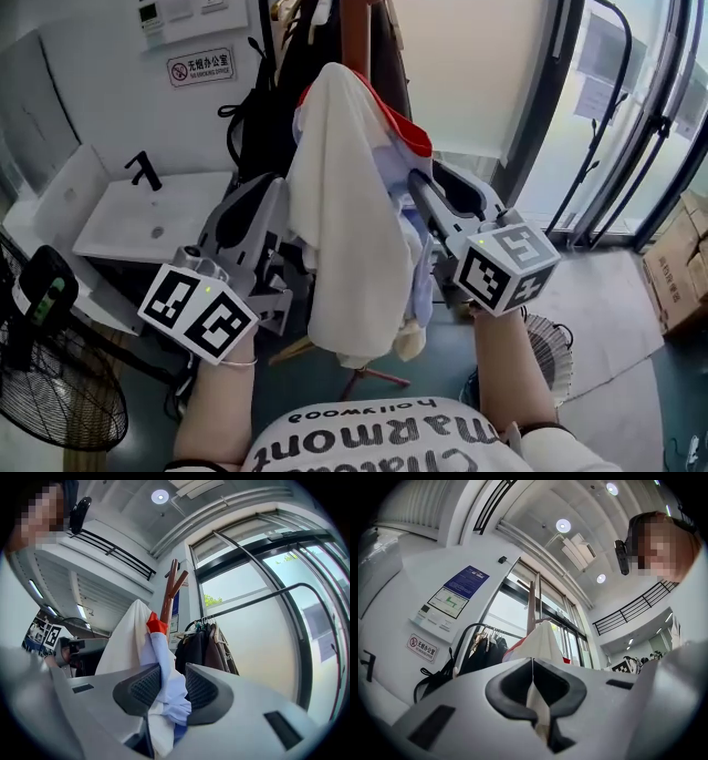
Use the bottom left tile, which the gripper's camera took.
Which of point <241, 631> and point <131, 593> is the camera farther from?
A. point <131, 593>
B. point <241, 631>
A
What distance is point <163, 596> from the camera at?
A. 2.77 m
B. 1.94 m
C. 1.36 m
C
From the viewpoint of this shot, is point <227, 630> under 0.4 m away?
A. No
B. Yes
A
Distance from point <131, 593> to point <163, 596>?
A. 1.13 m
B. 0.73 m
B
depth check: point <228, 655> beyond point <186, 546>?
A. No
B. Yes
A
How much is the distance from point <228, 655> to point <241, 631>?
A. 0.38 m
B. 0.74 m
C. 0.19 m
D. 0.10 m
A
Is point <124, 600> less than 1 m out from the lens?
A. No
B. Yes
A
